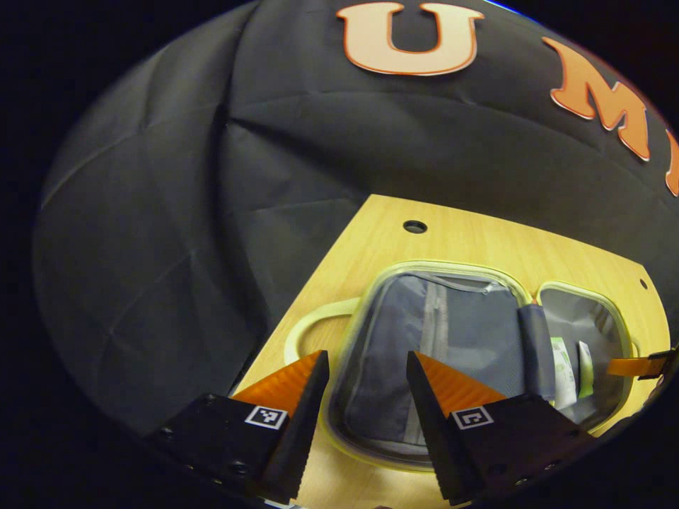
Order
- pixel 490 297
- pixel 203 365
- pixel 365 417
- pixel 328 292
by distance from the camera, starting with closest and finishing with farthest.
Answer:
pixel 365 417 → pixel 490 297 → pixel 328 292 → pixel 203 365

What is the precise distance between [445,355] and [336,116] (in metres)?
0.565

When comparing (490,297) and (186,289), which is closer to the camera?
(490,297)

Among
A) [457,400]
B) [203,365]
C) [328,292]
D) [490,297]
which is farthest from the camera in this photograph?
[203,365]

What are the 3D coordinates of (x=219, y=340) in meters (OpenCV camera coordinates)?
(-0.396, 0.306, 0.601)

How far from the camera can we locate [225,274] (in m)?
0.597

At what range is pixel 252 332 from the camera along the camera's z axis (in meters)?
0.723

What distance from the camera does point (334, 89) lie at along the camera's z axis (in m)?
0.381

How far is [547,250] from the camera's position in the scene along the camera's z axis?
0.371 m

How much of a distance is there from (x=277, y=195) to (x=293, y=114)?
10.56 inches

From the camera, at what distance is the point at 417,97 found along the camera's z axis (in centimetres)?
34.1

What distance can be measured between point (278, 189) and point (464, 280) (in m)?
0.556

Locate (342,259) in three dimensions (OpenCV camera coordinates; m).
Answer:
(0.005, 0.009, 0.389)

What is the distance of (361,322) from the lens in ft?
0.764

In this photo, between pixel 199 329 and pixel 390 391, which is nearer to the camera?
pixel 390 391

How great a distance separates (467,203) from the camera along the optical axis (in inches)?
19.92

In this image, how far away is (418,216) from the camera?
496 mm

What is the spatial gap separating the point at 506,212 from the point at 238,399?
2.173ft

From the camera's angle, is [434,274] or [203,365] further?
[203,365]

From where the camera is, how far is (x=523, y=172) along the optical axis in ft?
1.185

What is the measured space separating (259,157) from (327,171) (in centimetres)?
21.0

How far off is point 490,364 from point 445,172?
1.558 feet

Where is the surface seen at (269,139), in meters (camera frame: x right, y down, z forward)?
(-0.209, -0.363, 0.534)
